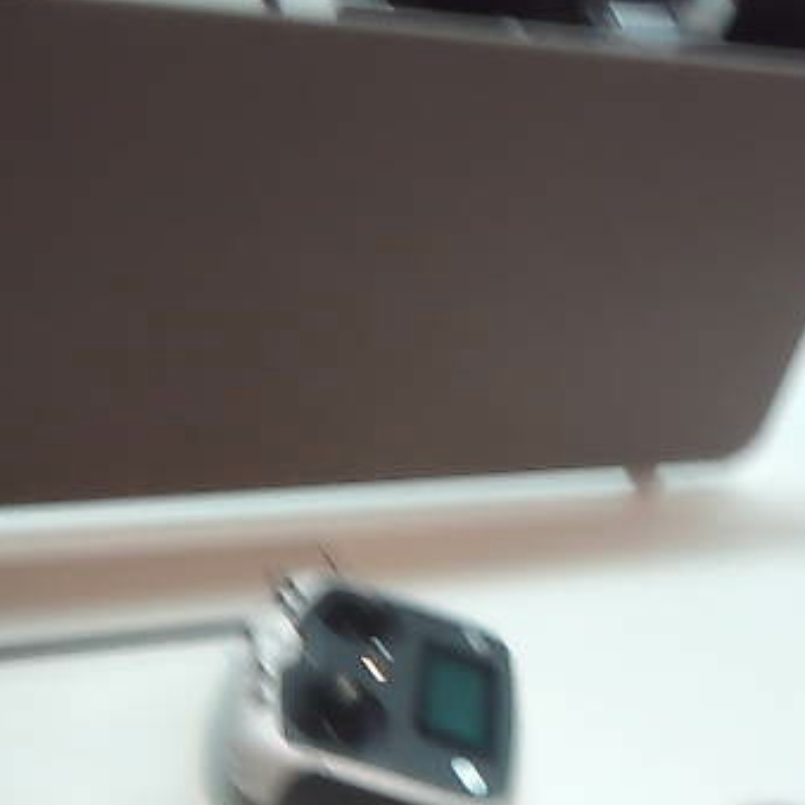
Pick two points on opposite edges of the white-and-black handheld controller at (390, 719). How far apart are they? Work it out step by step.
Real size ≈ 14.4 cm
Edges: (241, 686), (514, 748)
Apparent size = √((514 − 241)² + (748 − 686)²) = 280 px
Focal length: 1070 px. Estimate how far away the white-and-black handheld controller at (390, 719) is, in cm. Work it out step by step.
Depth = focal length × real size / apparent size = 1070 × 14.4 / 280 = 55.0 cm
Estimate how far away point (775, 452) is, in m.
1.010
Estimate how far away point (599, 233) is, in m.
0.716
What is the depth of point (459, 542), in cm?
79.9
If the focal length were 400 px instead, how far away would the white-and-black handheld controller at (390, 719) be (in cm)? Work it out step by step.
Depth = focal length × real size / apparent size = 400 × 14.4 / 280 = 20.6 cm
